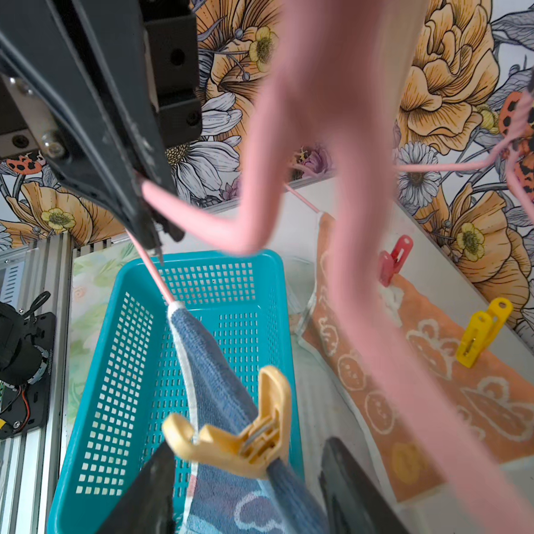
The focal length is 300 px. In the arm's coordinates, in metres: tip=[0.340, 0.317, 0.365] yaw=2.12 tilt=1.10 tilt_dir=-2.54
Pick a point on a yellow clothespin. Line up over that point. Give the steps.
Yellow clothespin: at (244, 455)
Spot straight below the gripper: (251, 450)
Gap right in the picture ≈ -0.002 m
Gap up in the picture ≈ -0.001 m
Picture right, in the arm's axes = (cos(yaw), sin(yaw)) = (cos(2.12), sin(2.12)) = (-0.522, 0.853)
Picture up, in the arm's axes = (-sin(yaw), cos(yaw)) = (-0.853, -0.522)
Move = gap right * picture right + gap up * picture up = -0.002 * (-0.522, 0.853) + (-0.001) * (-0.853, -0.522) = (0.002, -0.001) m
Goal = tip + move = (0.340, 0.317) + (0.002, -0.001) = (0.342, 0.316) m
Length of the move = sqrt(0.002^2 + (-0.001)^2) = 0.002 m
Already lined up (within 0.02 m)? 0.002 < 0.02, so yes
